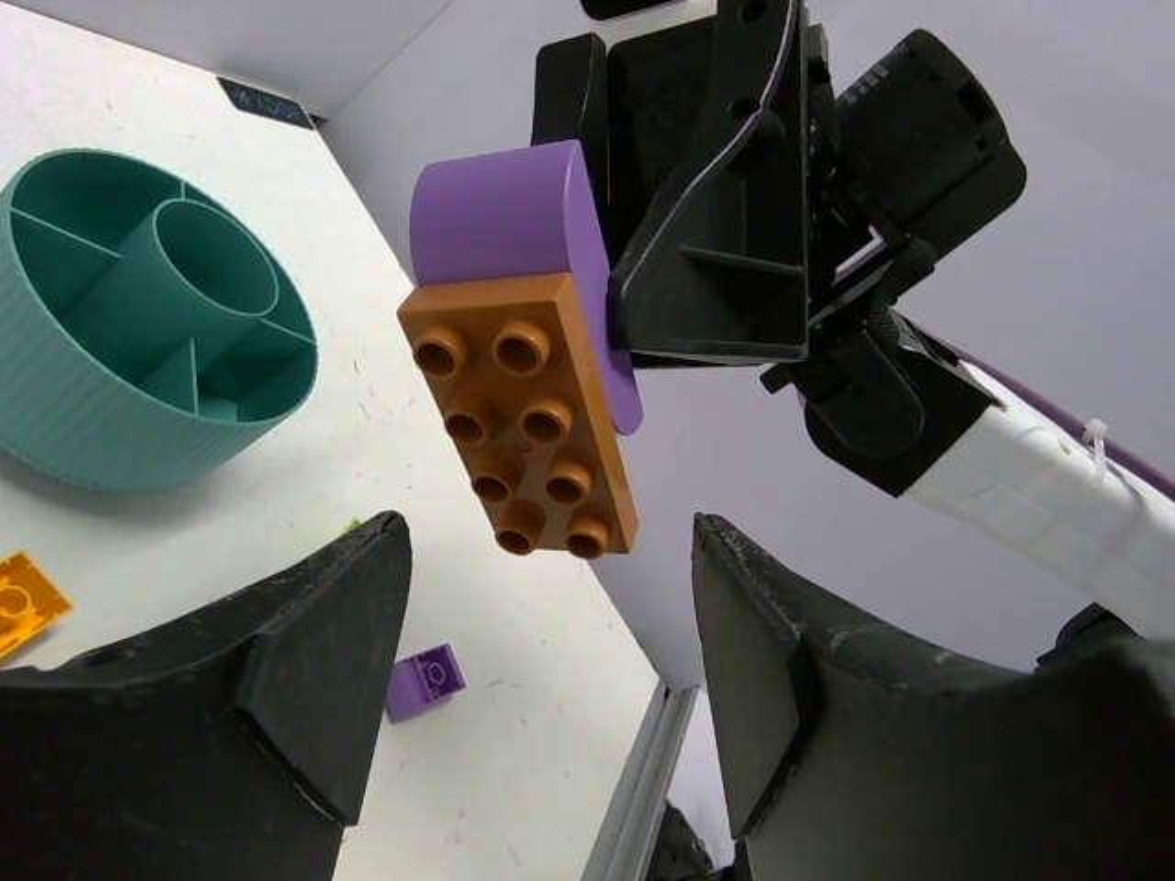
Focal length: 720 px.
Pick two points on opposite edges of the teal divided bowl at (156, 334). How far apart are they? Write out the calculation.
Real size ≈ 16.1 cm
Edges: (158, 169), (158, 489)
Size in the image = 489 - 169 = 320 px
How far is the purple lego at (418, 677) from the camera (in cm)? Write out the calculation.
Real size ≈ 3.1 cm
Edges: (410, 657), (429, 705)
Size in the image = √((429 - 410)² + (705 - 657)²) = 52 px
Depth = focal length · real size / size in the image = 720 · 3.1 / 52 = 42.9 cm
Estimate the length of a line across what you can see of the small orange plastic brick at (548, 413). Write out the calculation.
Real size ≈ 3.0 cm
Edges: (453, 438), (604, 399)
Size in the image = √((604 - 453)² + (438 - 399)²) = 156 px
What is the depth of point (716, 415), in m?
0.731
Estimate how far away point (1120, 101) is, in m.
0.559
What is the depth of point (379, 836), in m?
0.387
